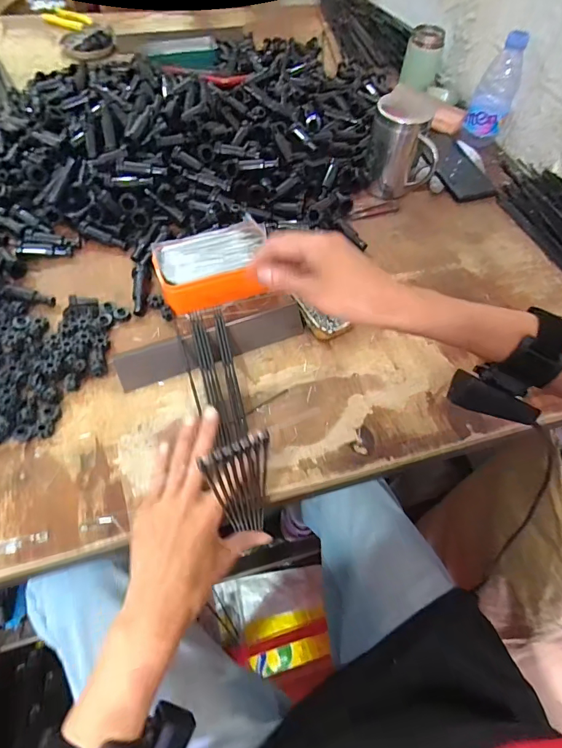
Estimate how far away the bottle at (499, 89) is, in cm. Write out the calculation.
Endpoints: (519, 30), (474, 147)
Real span ≈ 21.0 cm
Apparent span = √((519 − 474)² + (147 − 30)²) = 125 px
Focal length ≈ 420 px
Depth = focal length × real span ÷ apparent span = 420 × 21.0 ÷ 125 = 70.6 cm
